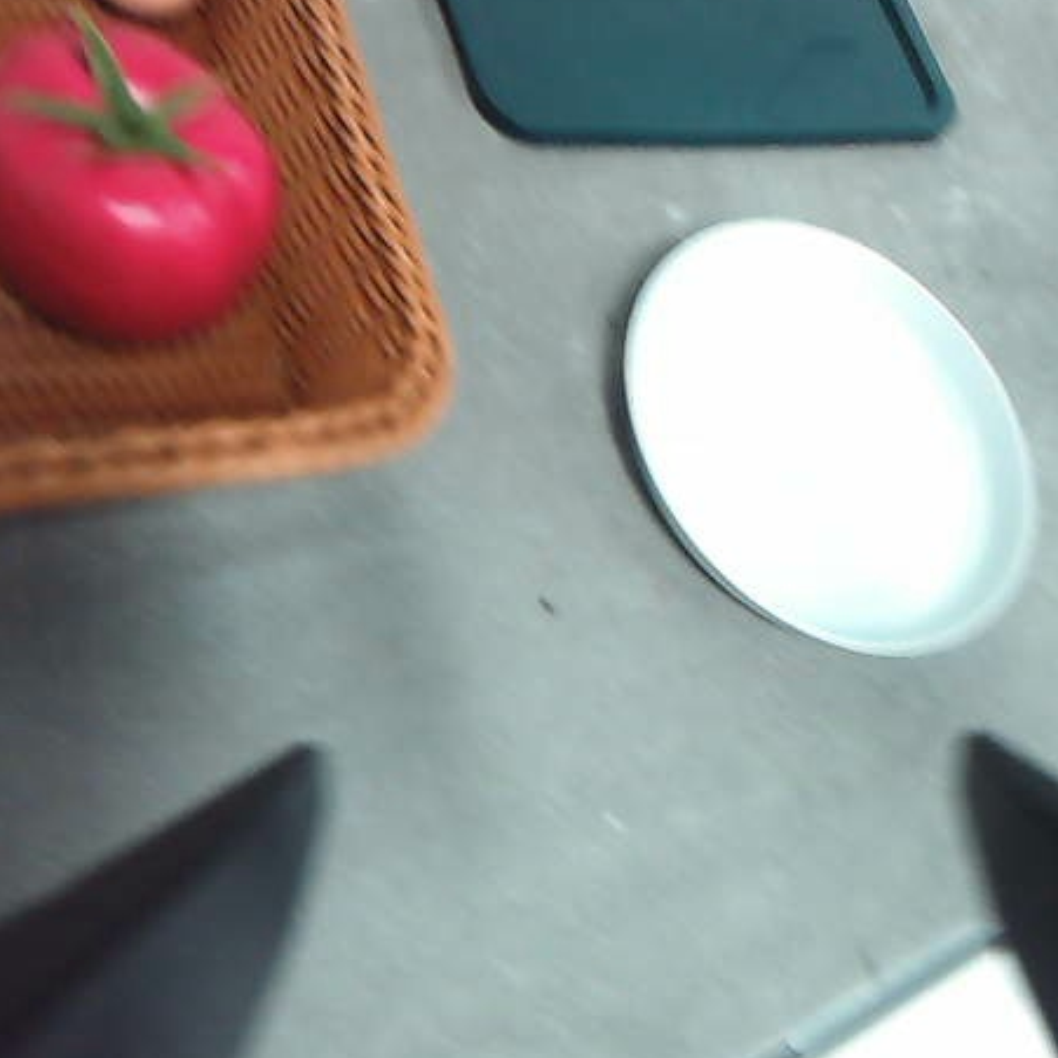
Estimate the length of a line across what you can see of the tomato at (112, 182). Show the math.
Real size ≈ 7.8 cm
Opposite edges: (9, 286), (215, 80)
Apparent size = √((215 - 9)² + (286 - 80)²) = 291 px
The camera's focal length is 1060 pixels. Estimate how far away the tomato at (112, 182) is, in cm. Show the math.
Distance = focal length × real size / apparent size = 1060 × 7.8 / 291 = 28.4 cm
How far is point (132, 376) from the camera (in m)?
0.325
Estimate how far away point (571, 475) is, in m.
0.383
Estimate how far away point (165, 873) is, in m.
0.091
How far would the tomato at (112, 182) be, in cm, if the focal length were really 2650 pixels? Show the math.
Distance = focal length × real size / apparent size = 2650 × 7.8 / 291 = 71.0 cm
